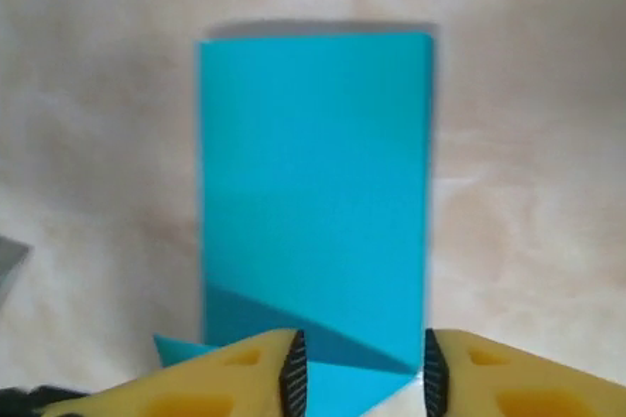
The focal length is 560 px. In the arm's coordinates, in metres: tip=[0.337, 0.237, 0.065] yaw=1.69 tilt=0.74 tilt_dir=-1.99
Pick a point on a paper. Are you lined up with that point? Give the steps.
Paper: at (315, 183)
Spot straight below the gripper: (518, 262)
Gap right in the picture ~ -0.070 m
Gap up in the picture ~ 0.013 m
Picture right, in the arm's axes = (cos(yaw), sin(yaw)) = (cos(1.69), sin(1.69)) = (-0.119, 0.993)
Picture up, in the arm's axes = (-sin(yaw), cos(yaw)) = (-0.993, -0.119)
Move = gap right * picture right + gap up * picture up = -0.070 * (-0.119, 0.993) + 0.013 * (-0.993, -0.119) = (-0.005, -0.071) m
Goal = tip + move = (0.337, 0.237) + (-0.005, -0.071) = (0.332, 0.166) m
Distance to move = sqrt((-0.005)**2 + (-0.071)**2) = 0.071 m
Lined up (within 0.02 m)? 0.071 >= 0.02, so no
